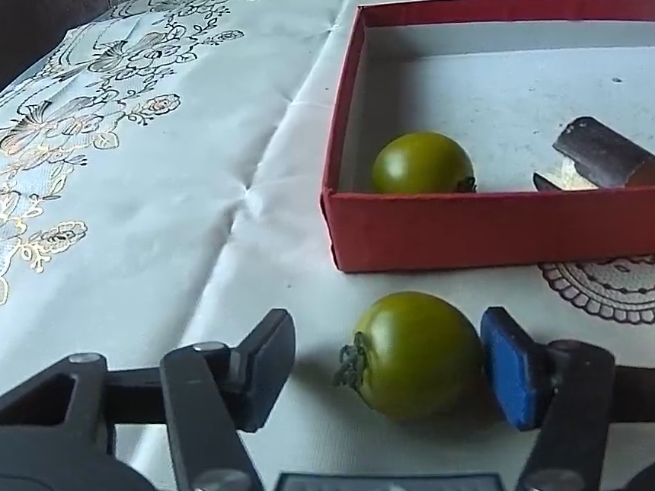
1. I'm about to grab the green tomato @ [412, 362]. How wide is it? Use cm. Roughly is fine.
3 cm
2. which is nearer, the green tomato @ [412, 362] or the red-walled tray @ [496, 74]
the green tomato
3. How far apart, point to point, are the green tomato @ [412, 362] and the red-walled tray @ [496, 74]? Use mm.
212 mm
